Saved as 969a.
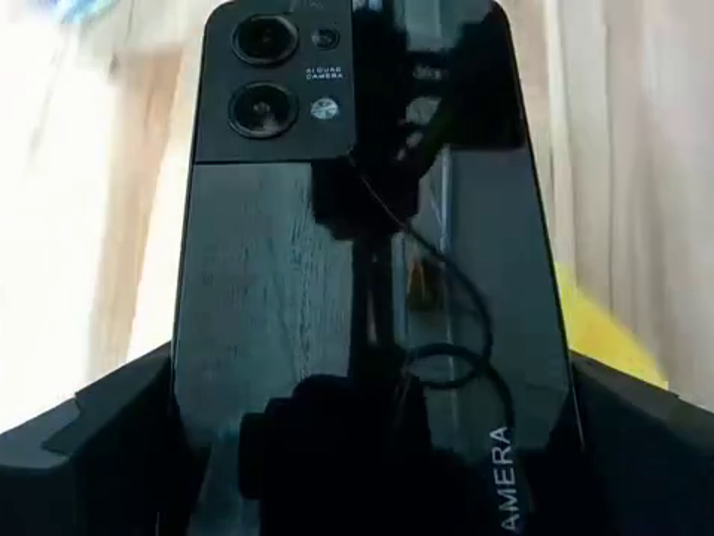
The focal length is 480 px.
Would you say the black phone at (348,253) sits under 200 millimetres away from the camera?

Yes

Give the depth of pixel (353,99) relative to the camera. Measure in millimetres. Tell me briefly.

It's about 96 millimetres away.

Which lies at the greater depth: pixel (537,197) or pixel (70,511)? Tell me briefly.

Pixel (537,197), by depth.

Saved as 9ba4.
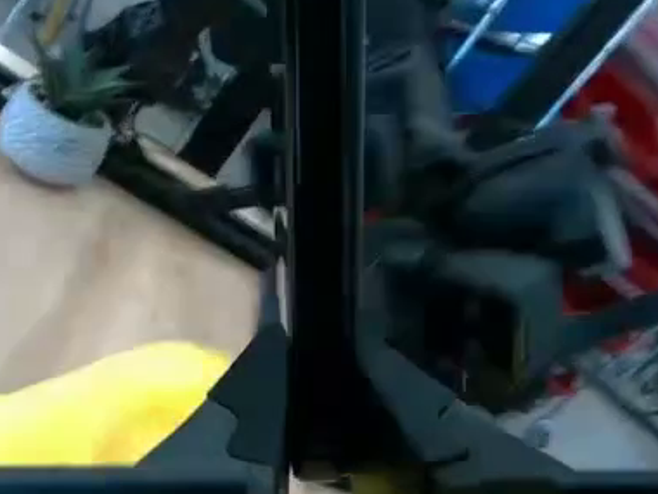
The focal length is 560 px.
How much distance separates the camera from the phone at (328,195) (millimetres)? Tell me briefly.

Maybe 83 millimetres.

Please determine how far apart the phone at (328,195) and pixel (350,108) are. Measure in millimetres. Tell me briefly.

That's roughly 13 millimetres.

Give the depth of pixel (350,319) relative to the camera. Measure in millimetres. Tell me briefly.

About 88 millimetres from the camera.

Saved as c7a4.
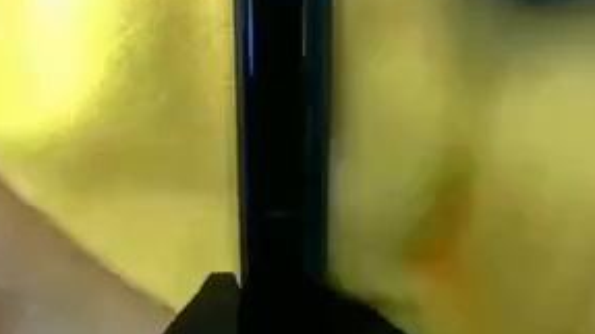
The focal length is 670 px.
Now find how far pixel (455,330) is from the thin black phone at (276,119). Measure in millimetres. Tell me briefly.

I'd say 45 millimetres.

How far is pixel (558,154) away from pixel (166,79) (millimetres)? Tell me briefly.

That's roughly 67 millimetres.

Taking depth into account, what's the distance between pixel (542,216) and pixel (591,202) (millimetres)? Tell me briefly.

It comes to 7 millimetres.

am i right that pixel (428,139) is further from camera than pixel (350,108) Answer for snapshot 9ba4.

Yes

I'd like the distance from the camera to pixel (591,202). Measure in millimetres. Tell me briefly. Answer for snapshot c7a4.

Estimated at 104 millimetres.

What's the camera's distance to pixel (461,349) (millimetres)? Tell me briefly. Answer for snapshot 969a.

84 millimetres from the camera.

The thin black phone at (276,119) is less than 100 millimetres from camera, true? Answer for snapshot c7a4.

Yes

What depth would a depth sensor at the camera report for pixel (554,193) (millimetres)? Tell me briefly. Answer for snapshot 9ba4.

Around 269 millimetres.

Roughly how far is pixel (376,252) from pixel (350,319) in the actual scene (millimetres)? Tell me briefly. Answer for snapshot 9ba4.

Roughly 170 millimetres in a straight line.

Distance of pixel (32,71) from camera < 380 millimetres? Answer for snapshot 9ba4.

No

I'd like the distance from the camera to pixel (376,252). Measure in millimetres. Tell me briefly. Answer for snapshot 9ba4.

Pixel (376,252) sits about 257 millimetres away.

